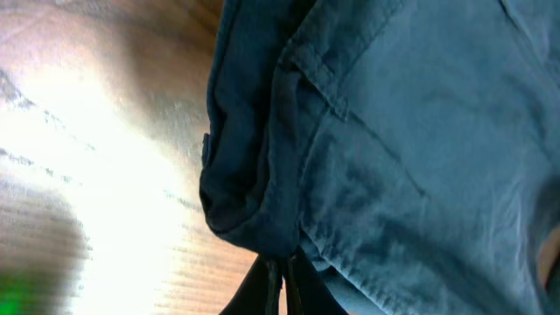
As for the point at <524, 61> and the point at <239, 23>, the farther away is the point at <524, 61>.
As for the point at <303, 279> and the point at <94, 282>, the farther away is the point at <94, 282>.
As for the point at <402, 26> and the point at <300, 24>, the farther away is the point at <402, 26>.
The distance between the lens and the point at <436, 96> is 20.4 centimetres.
